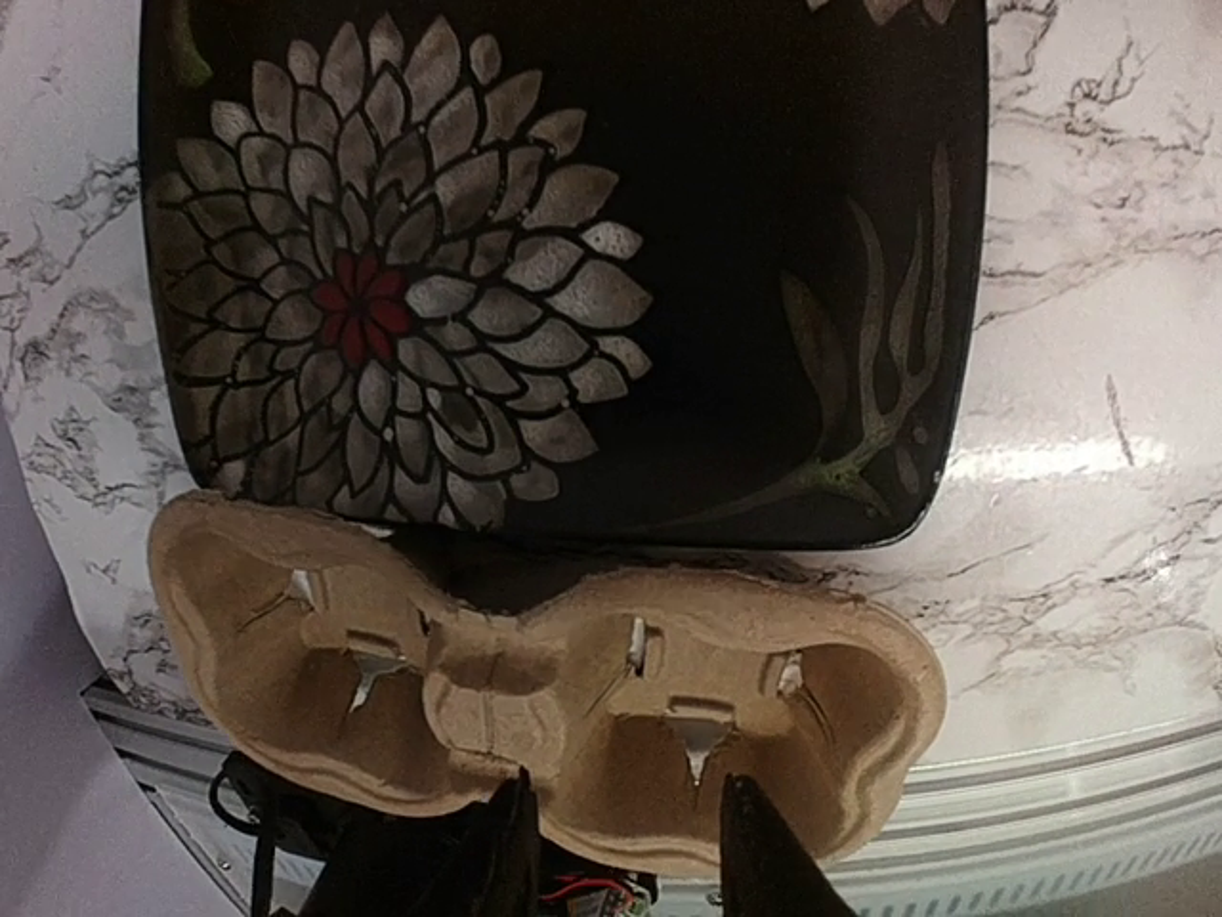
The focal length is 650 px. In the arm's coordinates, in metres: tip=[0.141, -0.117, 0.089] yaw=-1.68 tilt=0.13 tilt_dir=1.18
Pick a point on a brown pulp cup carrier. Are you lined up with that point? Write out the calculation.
Brown pulp cup carrier: at (652, 682)
Going straight down, the gripper lands at: (667, 559)
Gap right in the picture ≈ -0.004 m
Gap up in the picture ≈ -0.046 m
Picture right, in the arm's axes = (cos(yaw), sin(yaw)) = (cos(-1.68), sin(-1.68)) = (-0.109, -0.994)
Picture up, in the arm's axes = (-sin(yaw), cos(yaw)) = (0.994, -0.109)
Move = gap right × picture right + gap up × picture up = -0.004 × (-0.109, -0.994) + (-0.046) × (0.994, -0.109) = (-0.045, 0.009) m
New position = tip + move = (0.141, -0.117) + (-0.045, 0.009) = (0.096, -0.108) m
Length of the move = √((-0.045)² + 0.009²) = 0.046 m
Lined up (within 0.02 m)? 0.046 ≥ 0.02, so no
